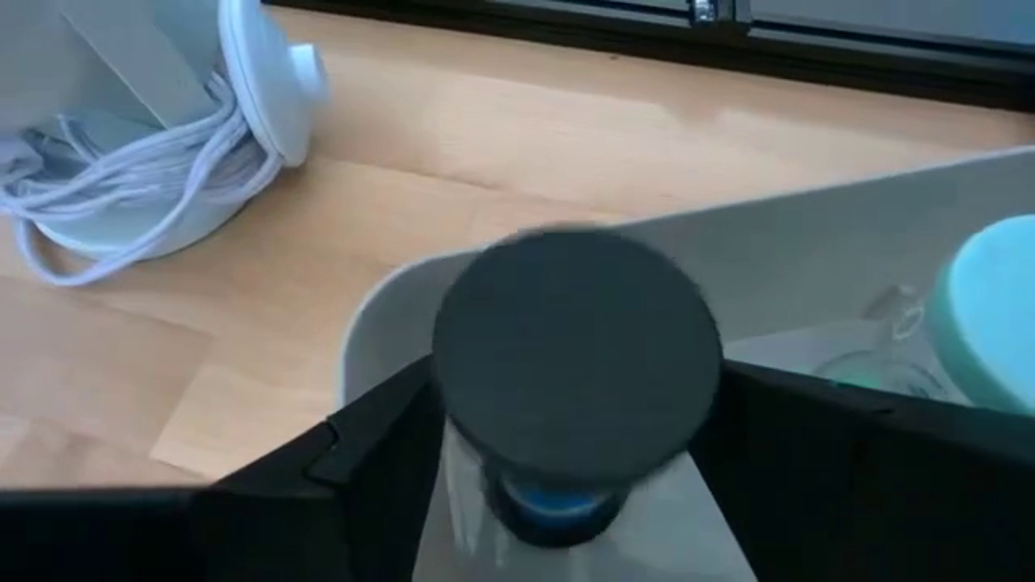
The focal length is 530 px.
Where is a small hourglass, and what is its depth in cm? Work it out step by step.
Location: (576, 380)
Edge pixels: (466, 268), (662, 468)
Size in pixels = √((662 - 466)² + (468 - 268)²) = 280 px
Physical size ≈ 4.3 cm
Distance from the camera = focal length × physical size / size in pixels = 530 × 4.3 / 280 = 8.1 cm
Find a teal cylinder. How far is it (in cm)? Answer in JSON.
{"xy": [995, 307], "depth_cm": 8.6}
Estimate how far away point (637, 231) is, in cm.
12.1
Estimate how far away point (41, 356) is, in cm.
20.0
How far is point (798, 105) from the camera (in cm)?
24.7
